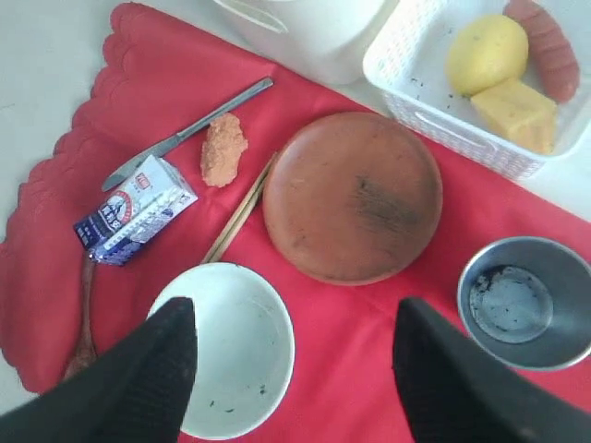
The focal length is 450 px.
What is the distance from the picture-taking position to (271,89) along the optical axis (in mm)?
439

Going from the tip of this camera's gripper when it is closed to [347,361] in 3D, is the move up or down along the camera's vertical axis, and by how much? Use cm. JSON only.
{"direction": "down", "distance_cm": 9.2}

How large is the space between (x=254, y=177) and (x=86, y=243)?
0.161 m

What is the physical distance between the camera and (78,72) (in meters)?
0.530

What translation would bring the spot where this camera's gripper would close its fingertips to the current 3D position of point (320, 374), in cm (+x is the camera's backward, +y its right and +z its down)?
(-24.6, 2.0, 10.4)

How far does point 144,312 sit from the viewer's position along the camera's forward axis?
42.7cm

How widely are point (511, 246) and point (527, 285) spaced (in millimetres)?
69

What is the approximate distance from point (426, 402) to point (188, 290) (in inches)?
11.91

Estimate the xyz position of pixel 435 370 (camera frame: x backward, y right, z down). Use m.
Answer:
(-0.092, 0.028, 0.034)

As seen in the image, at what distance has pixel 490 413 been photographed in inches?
2.71

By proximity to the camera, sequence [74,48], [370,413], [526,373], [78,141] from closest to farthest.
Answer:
[526,373], [370,413], [78,141], [74,48]

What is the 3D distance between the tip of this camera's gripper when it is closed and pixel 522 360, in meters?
0.217

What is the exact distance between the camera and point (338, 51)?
351 millimetres

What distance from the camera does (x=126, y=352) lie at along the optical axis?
8.7 centimetres

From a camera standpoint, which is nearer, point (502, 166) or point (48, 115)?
point (502, 166)

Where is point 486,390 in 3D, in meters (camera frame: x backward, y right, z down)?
(-0.075, 0.032, 0.031)

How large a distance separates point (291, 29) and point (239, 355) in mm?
263

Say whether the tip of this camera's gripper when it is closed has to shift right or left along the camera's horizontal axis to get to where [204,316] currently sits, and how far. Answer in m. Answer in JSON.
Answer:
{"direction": "left", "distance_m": 0.079}

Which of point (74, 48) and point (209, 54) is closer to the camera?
point (209, 54)

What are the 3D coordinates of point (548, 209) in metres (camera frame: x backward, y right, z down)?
(-0.337, 0.187, 0.005)

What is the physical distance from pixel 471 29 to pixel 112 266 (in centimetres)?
37.9

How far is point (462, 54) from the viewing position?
34.1cm

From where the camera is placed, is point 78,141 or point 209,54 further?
point 78,141

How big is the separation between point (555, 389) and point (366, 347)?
13.1cm

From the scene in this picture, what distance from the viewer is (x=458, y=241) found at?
35.4 cm

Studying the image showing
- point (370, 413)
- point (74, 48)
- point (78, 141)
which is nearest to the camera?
point (370, 413)

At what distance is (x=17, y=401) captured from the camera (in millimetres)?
456
